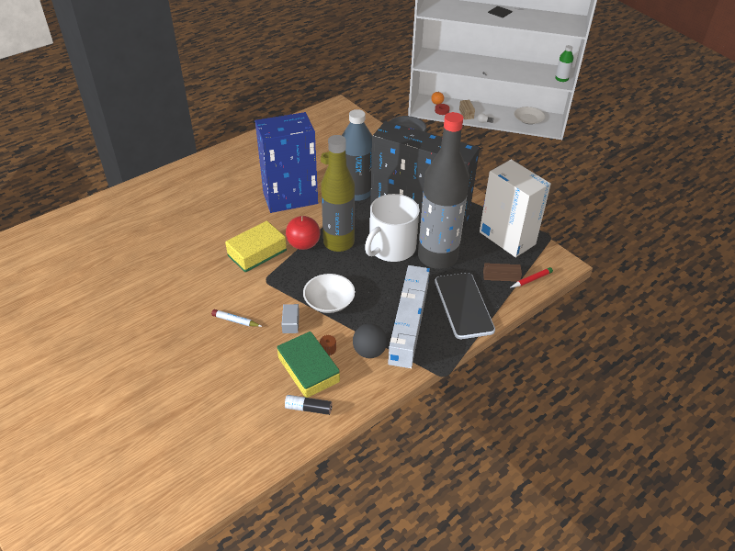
- how far apart the sponge near (255, 246) and the bottle near (338, 198)
Roughly is fine. Answer in a sentence.
- The Euclidean distance from the sponge near (255, 246) to the bottle near (338, 198) measures 0.2 metres.
- What distance separates the box near (514, 207) from the camera? Roughly is fine. Answer in a sentence.
- The distance from the camera to the box near (514, 207) comes out to 1.3 metres.
- Estimate the true distance between the box near (514, 207) and the mug near (392, 236). Roughly is fine. Answer in a sentence.
- Between the box near (514, 207) and the mug near (392, 236), the distance is 0.2 metres.
- Report the point-to-point distance between the surface at (15, 387) and the surface at (299, 384). Roughly is fine. Answer in a sentence.
- The distance of the surface at (15, 387) from the surface at (299, 384) is about 0.4 metres.
